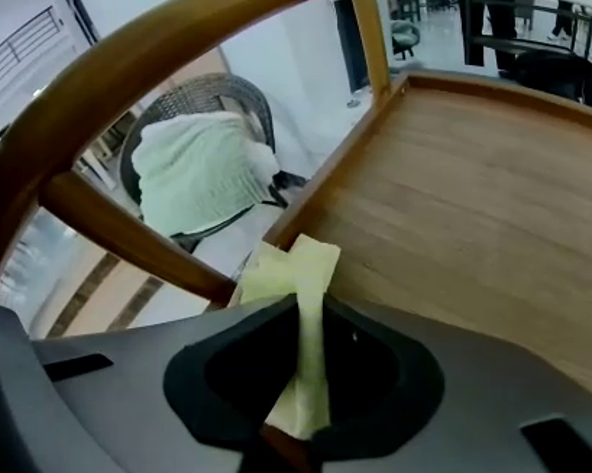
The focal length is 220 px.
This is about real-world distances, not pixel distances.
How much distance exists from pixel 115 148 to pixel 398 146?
2.514 metres

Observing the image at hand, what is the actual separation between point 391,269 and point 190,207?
516mm

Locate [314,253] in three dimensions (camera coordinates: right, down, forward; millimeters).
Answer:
(10, 10, 120)

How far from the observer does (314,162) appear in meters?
0.817

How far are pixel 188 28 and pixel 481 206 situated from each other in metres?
0.171

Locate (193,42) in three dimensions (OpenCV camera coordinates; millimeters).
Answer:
(-40, -69, 57)

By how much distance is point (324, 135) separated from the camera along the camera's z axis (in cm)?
65.0

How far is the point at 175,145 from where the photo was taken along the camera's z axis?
21.77 inches

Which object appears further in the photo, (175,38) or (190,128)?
(190,128)

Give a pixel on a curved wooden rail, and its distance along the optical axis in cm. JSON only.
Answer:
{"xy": [125, 67], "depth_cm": 4.7}

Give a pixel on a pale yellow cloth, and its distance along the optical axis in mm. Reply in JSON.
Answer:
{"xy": [301, 298], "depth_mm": 110}

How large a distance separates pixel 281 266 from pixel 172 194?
0.511 meters

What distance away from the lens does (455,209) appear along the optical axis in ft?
0.368

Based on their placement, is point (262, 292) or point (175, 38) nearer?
point (175, 38)

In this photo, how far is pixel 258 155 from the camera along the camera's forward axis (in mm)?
525

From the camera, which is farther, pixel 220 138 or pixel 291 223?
pixel 220 138

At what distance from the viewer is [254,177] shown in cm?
48.7

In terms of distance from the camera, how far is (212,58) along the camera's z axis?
631 millimetres

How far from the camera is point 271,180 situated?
1.787 feet
